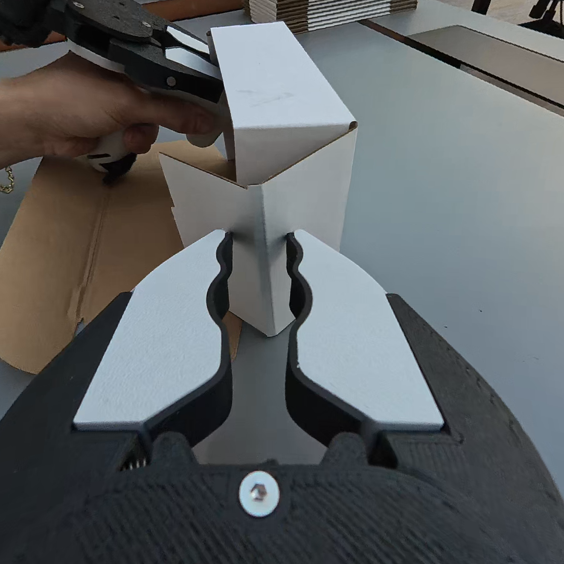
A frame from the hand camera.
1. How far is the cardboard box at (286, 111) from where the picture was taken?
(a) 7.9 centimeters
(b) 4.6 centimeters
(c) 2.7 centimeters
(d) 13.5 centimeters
d
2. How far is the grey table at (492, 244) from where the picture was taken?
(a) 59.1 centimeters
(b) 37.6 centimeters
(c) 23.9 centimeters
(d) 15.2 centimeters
c
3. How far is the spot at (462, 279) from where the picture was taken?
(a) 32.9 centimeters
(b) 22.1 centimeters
b
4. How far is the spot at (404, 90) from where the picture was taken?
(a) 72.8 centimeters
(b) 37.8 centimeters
b
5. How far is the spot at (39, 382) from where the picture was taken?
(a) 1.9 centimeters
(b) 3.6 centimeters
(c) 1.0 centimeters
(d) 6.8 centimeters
d
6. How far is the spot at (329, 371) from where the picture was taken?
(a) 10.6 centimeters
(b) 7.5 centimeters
b
